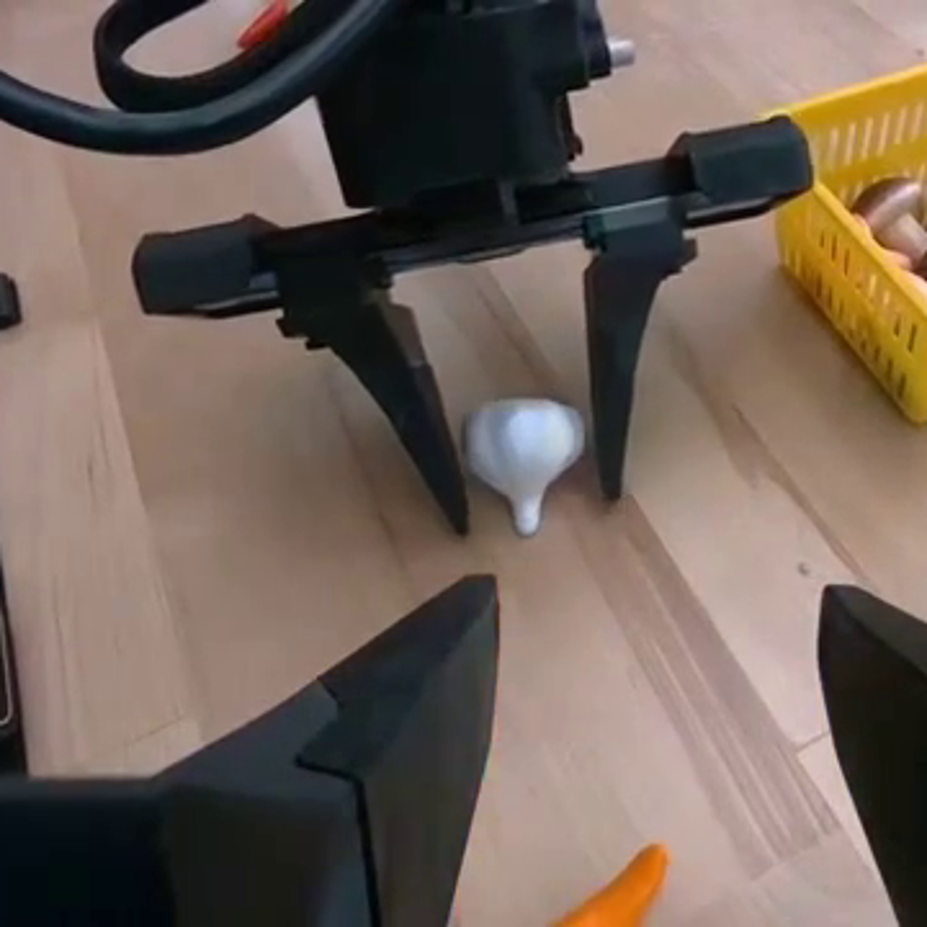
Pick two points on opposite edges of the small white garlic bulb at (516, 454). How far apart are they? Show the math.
Actual span ~ 3.2 cm
Edges: (463, 423), (557, 477)
Span in the image = sqrt((557 - 463)**2 + (477 - 423)**2) = 108 px
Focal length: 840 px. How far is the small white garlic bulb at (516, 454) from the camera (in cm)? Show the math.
Depth = focal length * actual span / span in the image = 840 * 3.2 / 108 = 24.9 cm
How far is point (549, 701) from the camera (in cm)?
22.9
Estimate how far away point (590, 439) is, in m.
0.276
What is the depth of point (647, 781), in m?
0.216
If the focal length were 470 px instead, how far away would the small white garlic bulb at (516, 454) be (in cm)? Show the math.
Depth = focal length * actual span / span in the image = 470 * 3.2 / 108 = 13.9 cm
